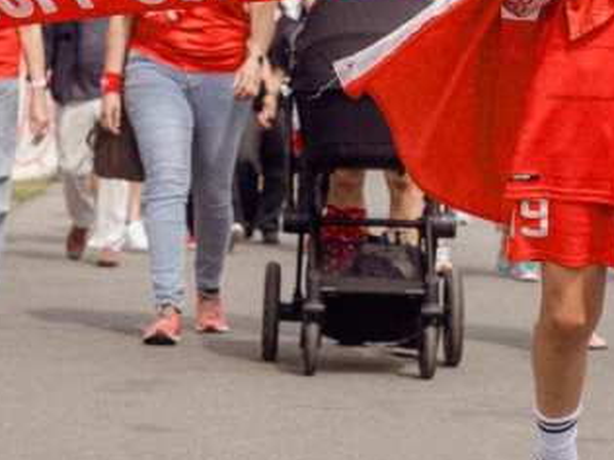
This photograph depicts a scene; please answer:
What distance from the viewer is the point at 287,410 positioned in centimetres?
842

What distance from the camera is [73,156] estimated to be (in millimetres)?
16033

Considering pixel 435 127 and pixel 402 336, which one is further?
pixel 402 336

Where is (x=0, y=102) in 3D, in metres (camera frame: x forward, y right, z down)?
(10.95, -1.33, -0.55)

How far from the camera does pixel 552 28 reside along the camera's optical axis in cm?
575

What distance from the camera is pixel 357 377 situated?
9.42 metres

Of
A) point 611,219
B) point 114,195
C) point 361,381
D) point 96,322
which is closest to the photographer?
point 611,219

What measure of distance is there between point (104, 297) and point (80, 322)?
136cm

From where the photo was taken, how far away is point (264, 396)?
8.77 meters

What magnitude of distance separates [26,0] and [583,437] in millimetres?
2527

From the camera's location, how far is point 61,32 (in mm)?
16710

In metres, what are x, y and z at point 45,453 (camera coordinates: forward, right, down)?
(7.35, -0.76, 0.65)

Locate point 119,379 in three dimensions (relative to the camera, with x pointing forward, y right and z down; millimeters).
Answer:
(9164, -675, 538)

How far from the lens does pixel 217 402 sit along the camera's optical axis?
858 cm

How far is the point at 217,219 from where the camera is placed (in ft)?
34.5

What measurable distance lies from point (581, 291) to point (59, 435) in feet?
8.03

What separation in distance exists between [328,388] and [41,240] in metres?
8.25

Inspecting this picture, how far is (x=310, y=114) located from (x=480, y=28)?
3221 millimetres

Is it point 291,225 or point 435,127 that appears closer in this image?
point 435,127

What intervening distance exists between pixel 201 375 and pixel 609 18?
398cm

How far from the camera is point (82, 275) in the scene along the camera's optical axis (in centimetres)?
1406

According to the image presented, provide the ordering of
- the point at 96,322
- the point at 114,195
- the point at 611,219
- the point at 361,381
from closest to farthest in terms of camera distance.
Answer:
the point at 611,219
the point at 361,381
the point at 96,322
the point at 114,195
